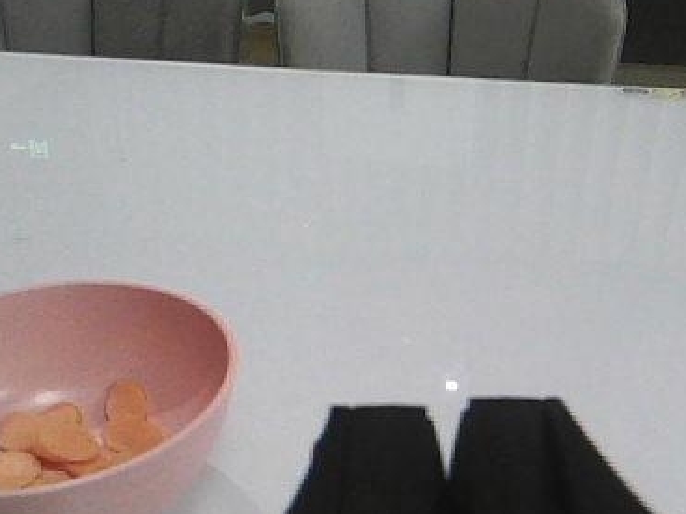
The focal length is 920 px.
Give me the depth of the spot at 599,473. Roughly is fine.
approximately 9 centimetres
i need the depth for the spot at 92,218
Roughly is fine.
approximately 60 centimetres
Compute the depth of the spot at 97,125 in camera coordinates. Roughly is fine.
approximately 76 centimetres
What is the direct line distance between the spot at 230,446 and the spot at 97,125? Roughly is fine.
approximately 43 centimetres
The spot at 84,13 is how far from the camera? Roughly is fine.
approximately 139 centimetres
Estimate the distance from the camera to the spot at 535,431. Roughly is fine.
approximately 10 centimetres
